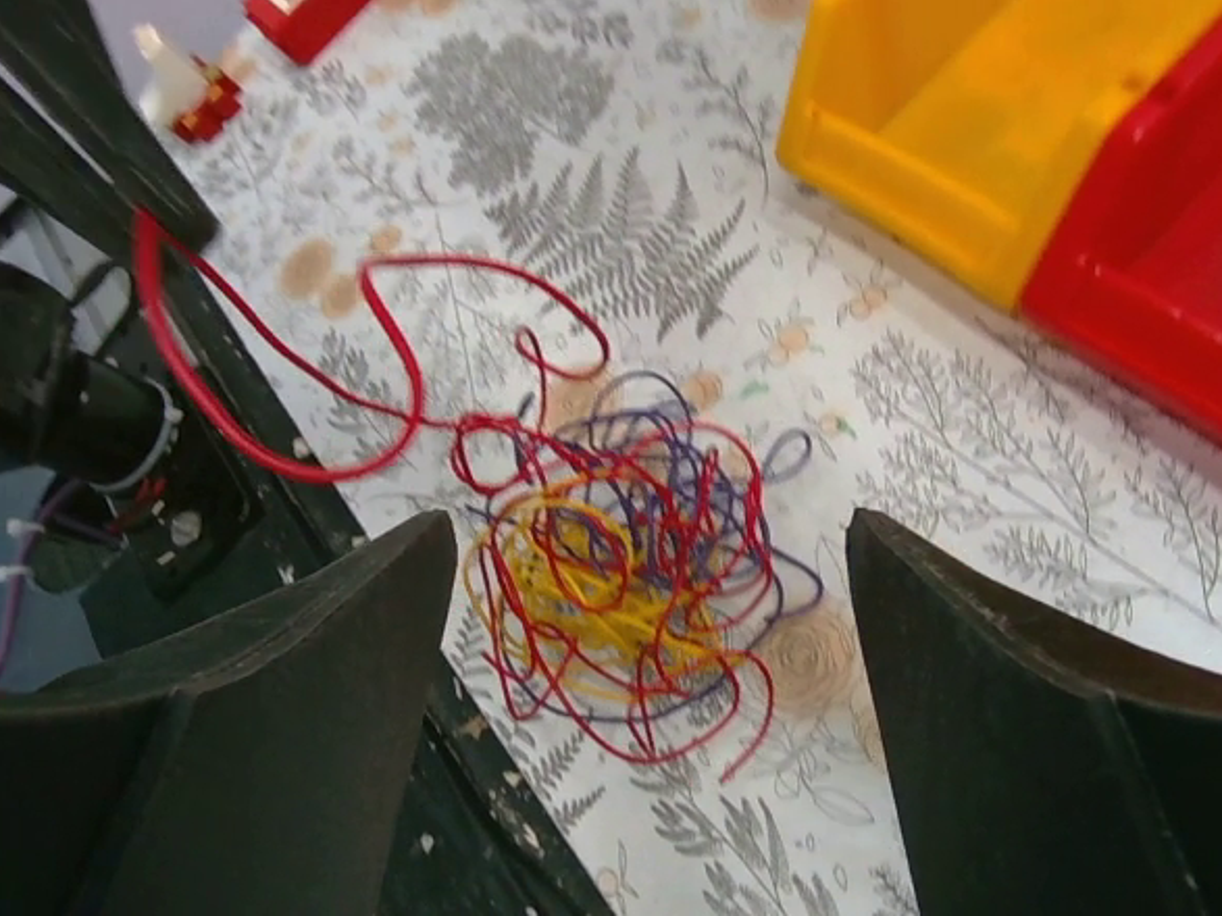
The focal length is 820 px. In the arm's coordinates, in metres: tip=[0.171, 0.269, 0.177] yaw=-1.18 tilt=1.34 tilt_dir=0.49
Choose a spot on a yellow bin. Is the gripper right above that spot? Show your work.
Yellow bin: at (977, 53)
Spot straight below the gripper: (824, 667)
Gap right in the image ≈ 0.090 m
Gap up in the image ≈ 0.255 m
Image right, in the arm's axes = (cos(yaw), sin(yaw)) = (cos(-1.18), sin(-1.18)) = (0.381, -0.925)
Image up, in the arm's axes = (-sin(yaw), cos(yaw)) = (0.925, 0.381)
Move = gap right * image right + gap up * image up = 0.090 * (0.381, -0.925) + 0.255 * (0.925, 0.381) = (0.270, 0.014) m
Goal = tip + move = (0.171, 0.269) + (0.270, 0.014) = (0.441, 0.283) m
Distance to move = sqrt(0.270^2 + 0.014^2) = 0.270 m
Lined up (within 0.02 m)? 0.270 >= 0.02, so no
